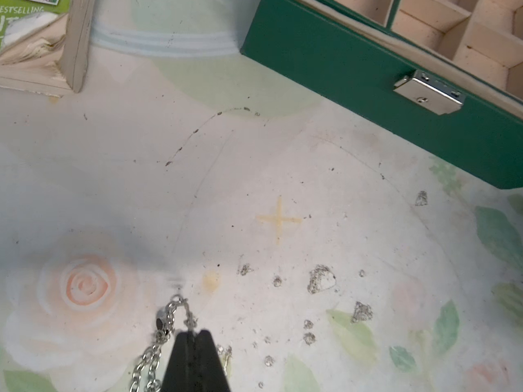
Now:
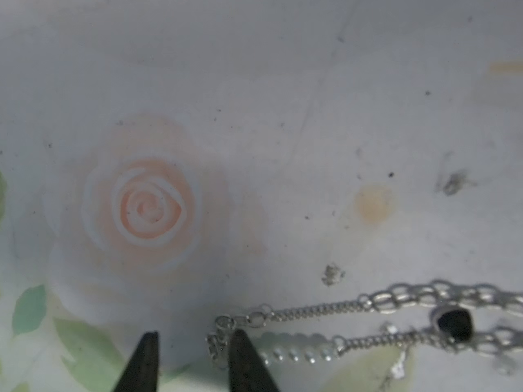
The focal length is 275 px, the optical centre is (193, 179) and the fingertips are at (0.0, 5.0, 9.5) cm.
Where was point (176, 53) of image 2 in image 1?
[110, 193]
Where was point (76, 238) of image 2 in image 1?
[30, 307]
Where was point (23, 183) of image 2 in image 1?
out of view
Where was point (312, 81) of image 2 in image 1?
[182, 215]
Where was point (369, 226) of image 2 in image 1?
[209, 292]
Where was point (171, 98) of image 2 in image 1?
[106, 218]
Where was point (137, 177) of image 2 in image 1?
[80, 265]
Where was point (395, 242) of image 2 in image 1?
[221, 300]
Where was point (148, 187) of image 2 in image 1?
[87, 271]
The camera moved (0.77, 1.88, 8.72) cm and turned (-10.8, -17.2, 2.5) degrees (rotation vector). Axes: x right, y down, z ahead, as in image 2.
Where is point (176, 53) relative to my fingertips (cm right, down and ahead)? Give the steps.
Match in image 1: (110, 193)
Lens distortion: small, but non-square pixels can throw off triangulation
Depth ≈ 10.6 cm
Right of the camera ≈ -0.7 cm
Down from the camera ≈ -4.6 cm
Offset = (right, down, depth) - fingertips = (-0.7, -4.6, 10.6) - (0.0, 5.0, 9.5) = (-0.7, -9.6, 1.1) cm
If I closed now, would that point be between the fingertips? no
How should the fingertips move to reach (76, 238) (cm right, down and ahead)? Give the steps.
Match in image 1: (30, 307)
Lens distortion: small
With the camera's turn undone = (30, 307) rotated by (10.8, 17.2, -2.5) degrees = (137, 242)
Shift in x = 137 - 76 = 61 px
Pixels from centre = 137 - 193 = -56 px
Depth = (focal length * move right - pixels from centre * move ahead) / shift = (275 * 0.77 - (-56) * 8.72) / 61 = (211.75 - (-488.32)) / 61 = 700.07 / 61 = 11.5 cm
Right of the camera ≈ -4.9 cm
Down from the camera ≈ 2.3 cm
Offset = (right, down, depth) - fingertips = (-4.9, 2.3, 11.5) - (0.0, 5.0, 9.5) = (-4.9, -2.7, 2.0) cm
If I closed now, would that point be between the fingertips? no
